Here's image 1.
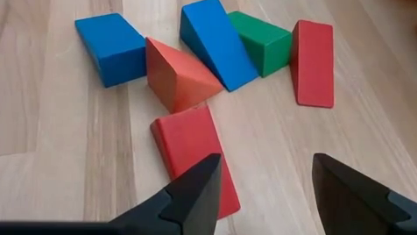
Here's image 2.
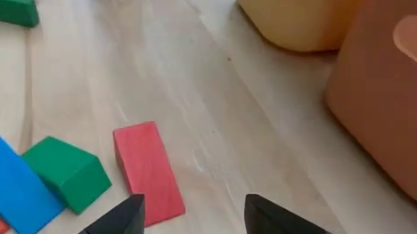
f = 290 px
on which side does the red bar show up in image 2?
left

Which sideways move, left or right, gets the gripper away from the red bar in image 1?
left

